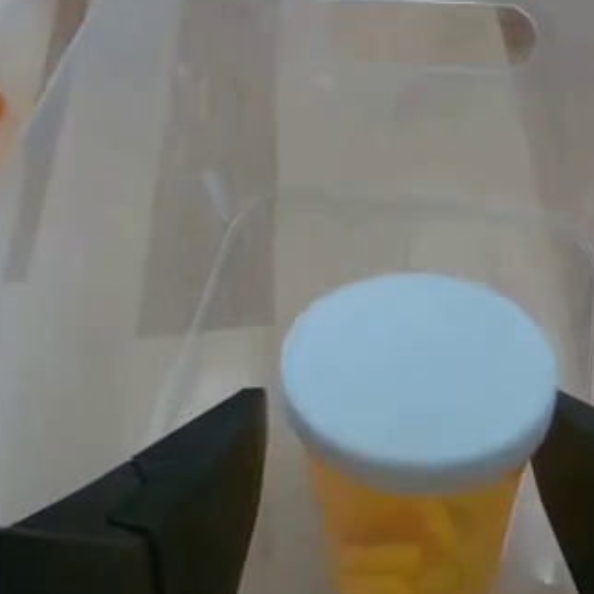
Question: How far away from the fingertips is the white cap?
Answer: roughly 19 mm

